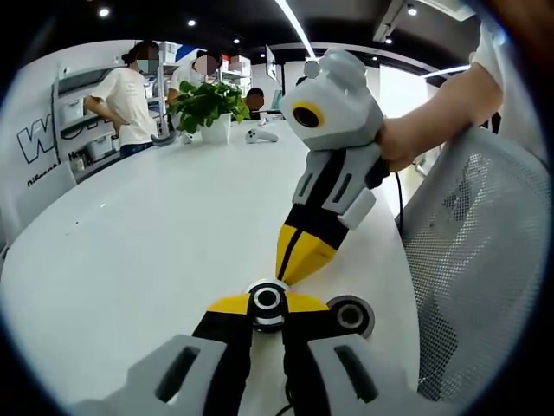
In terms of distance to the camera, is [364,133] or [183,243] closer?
[364,133]

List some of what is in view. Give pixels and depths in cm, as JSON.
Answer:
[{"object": "potted plant", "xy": [206, 103], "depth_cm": 61.0}]

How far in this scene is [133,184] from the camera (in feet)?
1.281

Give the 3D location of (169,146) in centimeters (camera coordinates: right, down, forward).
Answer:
(-56.1, -34.6, 82.7)

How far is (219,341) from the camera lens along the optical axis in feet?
0.200

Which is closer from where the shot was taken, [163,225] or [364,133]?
[364,133]

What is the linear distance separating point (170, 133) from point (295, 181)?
95.1cm

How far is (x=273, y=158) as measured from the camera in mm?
491

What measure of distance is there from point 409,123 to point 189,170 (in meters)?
0.473

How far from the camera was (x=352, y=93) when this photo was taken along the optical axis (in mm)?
108

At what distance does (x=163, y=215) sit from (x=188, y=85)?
2.242 ft

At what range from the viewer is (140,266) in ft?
0.539

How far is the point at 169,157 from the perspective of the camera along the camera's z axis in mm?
606

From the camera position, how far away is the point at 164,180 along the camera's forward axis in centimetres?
38.8

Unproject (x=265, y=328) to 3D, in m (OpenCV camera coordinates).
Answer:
(-0.006, 0.080, 0.108)

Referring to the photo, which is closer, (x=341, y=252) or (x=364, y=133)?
(x=364, y=133)

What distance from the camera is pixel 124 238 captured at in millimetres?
203

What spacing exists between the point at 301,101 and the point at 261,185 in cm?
22.2
